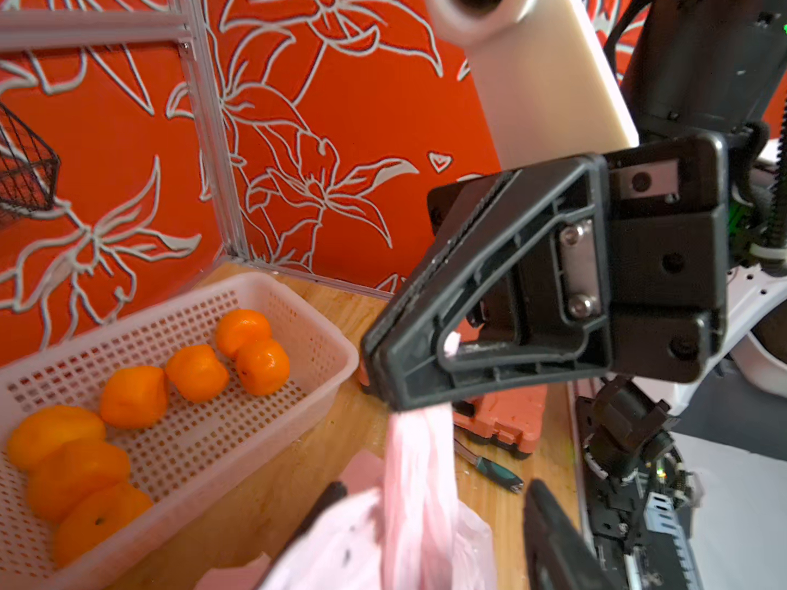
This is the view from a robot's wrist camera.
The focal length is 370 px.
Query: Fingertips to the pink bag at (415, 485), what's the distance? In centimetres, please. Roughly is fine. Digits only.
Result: 1
